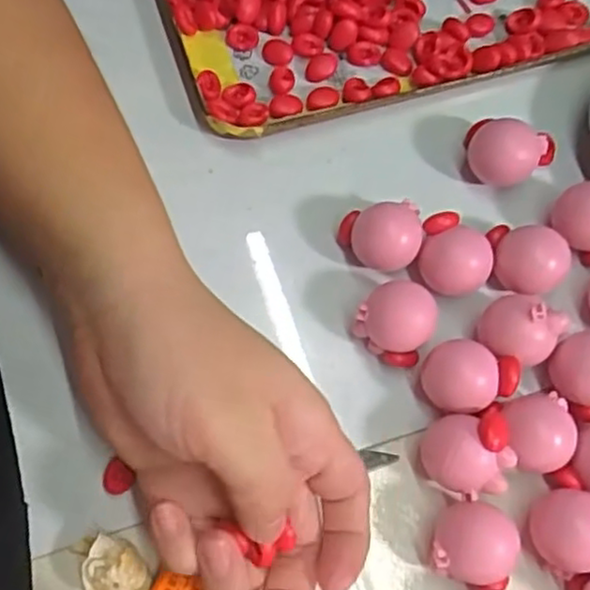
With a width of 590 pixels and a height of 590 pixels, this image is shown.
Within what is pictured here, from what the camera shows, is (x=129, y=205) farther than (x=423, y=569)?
No

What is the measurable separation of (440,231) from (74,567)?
0.658ft

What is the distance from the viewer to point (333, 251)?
0.31 meters

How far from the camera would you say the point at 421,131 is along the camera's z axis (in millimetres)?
333

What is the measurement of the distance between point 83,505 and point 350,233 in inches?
6.25

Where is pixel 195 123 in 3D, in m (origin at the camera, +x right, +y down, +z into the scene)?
(-0.048, -0.082, 0.326)

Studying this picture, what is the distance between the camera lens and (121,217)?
0.23m

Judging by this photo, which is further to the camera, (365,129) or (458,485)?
(365,129)

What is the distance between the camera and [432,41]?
33.8cm

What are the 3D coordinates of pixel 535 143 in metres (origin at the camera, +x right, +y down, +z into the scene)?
(0.102, -0.065, 0.310)

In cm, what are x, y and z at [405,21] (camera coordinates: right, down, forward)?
(5.2, -13.2, 34.1)

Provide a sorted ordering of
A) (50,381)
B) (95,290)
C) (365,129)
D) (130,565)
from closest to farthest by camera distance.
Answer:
(95,290) → (130,565) → (50,381) → (365,129)

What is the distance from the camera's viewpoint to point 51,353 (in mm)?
285

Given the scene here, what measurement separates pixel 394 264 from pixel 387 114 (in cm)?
8.0

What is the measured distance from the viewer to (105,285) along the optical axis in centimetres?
22.1

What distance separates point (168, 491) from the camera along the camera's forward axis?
0.24 meters

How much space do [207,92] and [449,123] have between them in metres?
0.12

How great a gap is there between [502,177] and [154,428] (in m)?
0.20

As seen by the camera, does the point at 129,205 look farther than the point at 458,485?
No

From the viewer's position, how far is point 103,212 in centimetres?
23.1

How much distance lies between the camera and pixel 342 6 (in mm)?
335

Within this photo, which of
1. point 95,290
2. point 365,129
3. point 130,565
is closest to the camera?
point 95,290
